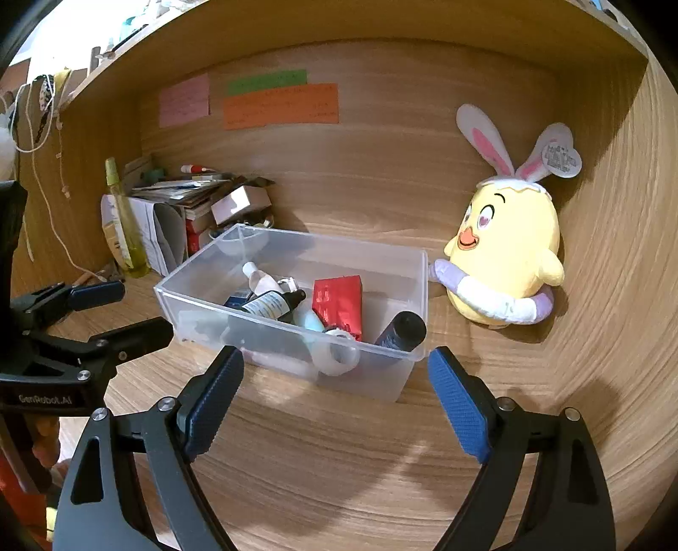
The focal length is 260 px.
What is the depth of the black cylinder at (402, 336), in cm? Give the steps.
Actual size ≈ 2.9 cm
Endpoints: (392, 349), (418, 316)
Size in the image = sqrt((418 - 392)^2 + (349 - 316)^2) = 42 px
Depth = focal length * actual size / size in the image = 260 * 2.9 / 42 = 18.0 cm
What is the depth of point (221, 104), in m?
0.350
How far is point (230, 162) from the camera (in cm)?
40.9
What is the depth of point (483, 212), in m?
0.243
